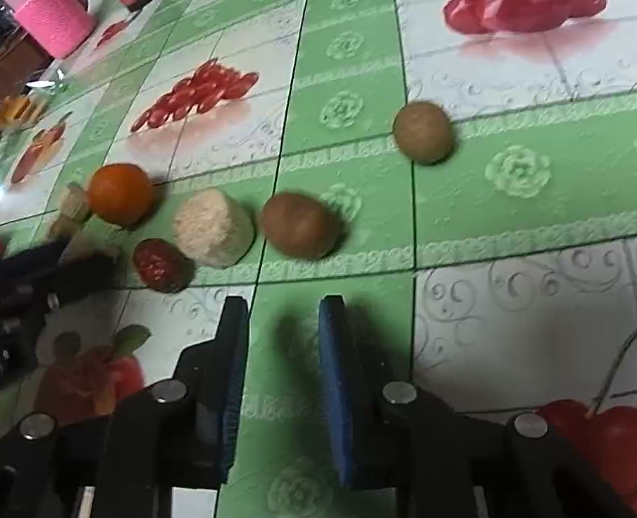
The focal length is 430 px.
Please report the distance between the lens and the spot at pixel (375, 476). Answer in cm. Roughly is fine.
It's roughly 7 cm from the lens.
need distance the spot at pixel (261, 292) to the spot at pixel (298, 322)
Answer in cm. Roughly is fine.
Around 2 cm, point to point.
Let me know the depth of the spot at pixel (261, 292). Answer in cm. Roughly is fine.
That's 15 cm.
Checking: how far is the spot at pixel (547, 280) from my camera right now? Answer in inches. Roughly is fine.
Depth: 4 in.
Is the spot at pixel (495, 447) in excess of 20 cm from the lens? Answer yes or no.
No.
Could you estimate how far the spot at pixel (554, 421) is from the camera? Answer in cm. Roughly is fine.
Maybe 10 cm.
